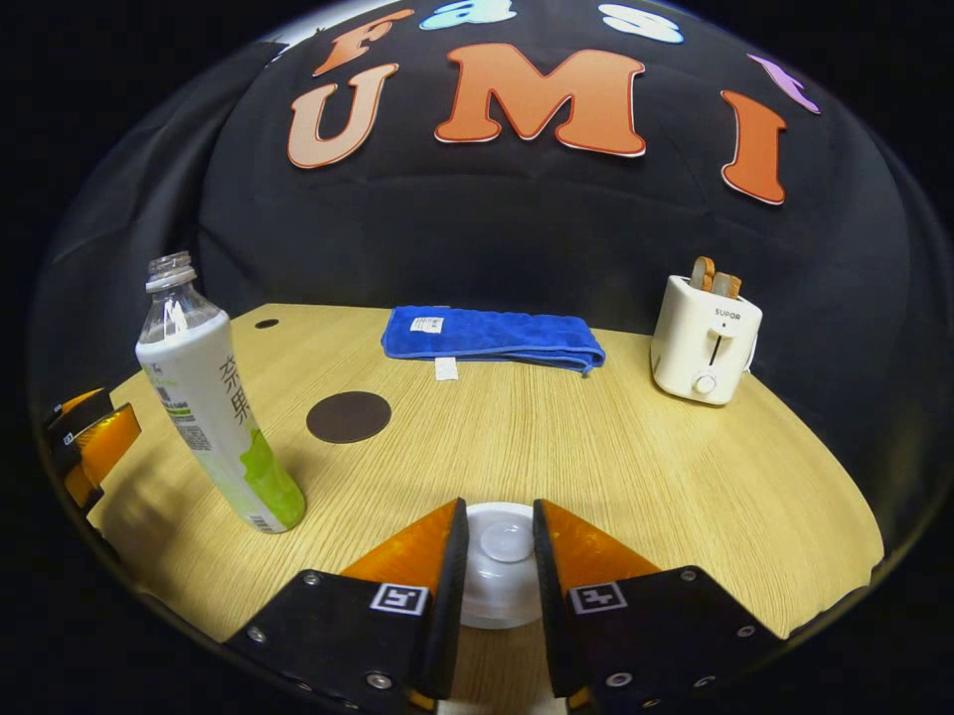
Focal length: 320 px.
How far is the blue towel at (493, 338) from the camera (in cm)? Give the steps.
True span: about 36.2 cm
Edge pixels: (385, 329), (599, 347)
Apparent span = sqrt((599 - 385)^2 + (347 - 329)^2) = 215 px
Depth = focal length * true span / apparent span = 320 * 36.2 / 215 = 53.9 cm
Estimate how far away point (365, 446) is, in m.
0.283
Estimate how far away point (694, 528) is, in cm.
20.2
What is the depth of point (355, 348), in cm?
49.1
